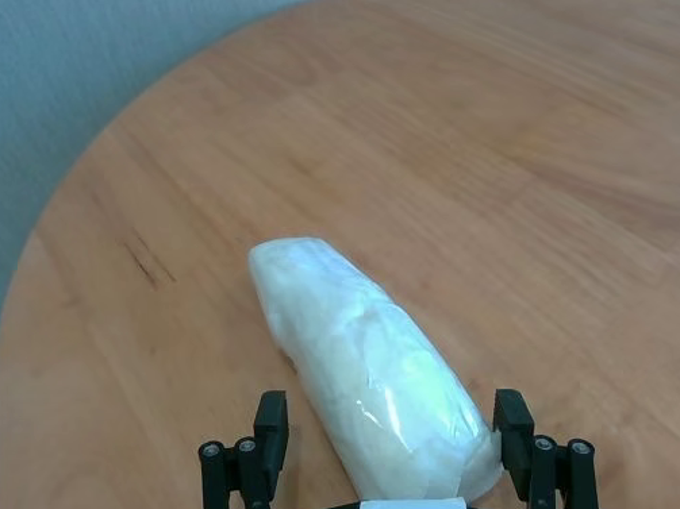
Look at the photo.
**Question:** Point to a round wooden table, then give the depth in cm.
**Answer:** 540,128, 31.4cm

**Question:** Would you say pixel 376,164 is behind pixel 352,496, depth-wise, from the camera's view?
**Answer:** yes

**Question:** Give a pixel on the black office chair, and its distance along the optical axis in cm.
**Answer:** not found

